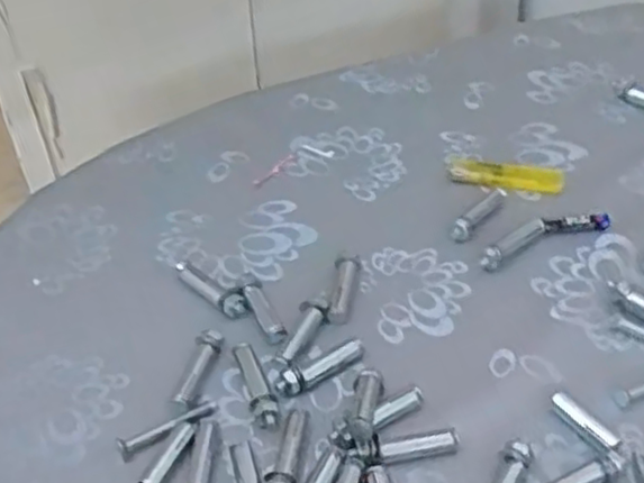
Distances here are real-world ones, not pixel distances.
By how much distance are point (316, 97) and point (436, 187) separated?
149 mm

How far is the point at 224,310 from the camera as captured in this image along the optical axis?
0.47m

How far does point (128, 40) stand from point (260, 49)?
205 millimetres

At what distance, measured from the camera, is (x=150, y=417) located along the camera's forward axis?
42.1 cm

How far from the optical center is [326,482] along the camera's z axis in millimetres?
386

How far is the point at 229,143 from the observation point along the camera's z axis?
597 mm

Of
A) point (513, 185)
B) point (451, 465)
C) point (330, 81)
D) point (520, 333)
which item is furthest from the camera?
point (330, 81)

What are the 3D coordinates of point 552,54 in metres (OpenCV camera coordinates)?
(0.200, -0.163, 0.694)

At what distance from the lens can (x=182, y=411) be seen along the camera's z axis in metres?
0.42

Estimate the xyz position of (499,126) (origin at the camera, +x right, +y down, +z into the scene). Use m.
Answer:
(0.137, -0.089, 0.613)

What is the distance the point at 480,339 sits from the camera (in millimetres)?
458

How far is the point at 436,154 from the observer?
0.58 meters

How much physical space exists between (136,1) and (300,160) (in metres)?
0.70

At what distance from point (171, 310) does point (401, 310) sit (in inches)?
5.52

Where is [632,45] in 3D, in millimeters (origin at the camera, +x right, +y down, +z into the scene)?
(271, -171, 700)

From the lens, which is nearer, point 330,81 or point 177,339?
point 177,339

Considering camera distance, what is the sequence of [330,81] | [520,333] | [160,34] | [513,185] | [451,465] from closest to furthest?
[451,465], [520,333], [513,185], [330,81], [160,34]

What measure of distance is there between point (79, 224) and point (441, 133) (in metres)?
0.28

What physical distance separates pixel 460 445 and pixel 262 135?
0.972 ft

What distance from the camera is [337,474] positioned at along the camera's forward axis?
1.275 ft

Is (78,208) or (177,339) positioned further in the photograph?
(78,208)

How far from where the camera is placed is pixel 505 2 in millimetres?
1243

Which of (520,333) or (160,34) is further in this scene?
(160,34)
